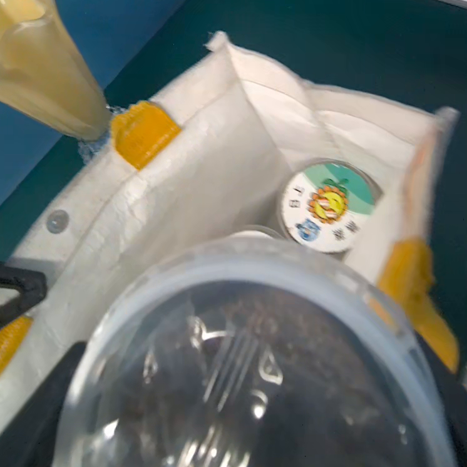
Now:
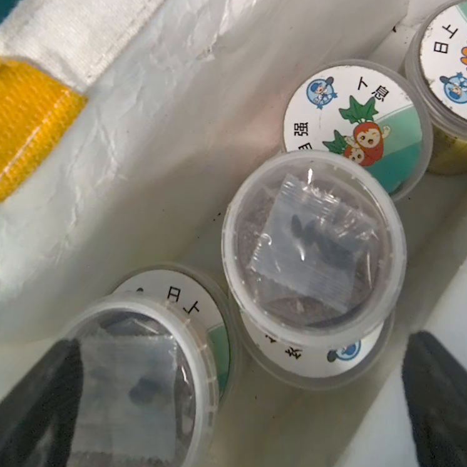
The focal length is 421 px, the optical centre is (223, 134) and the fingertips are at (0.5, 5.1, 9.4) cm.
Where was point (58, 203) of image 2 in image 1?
[26, 378]
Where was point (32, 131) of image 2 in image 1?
[3, 342]
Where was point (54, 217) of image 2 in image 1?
[25, 387]
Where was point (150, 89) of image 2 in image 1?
[76, 297]
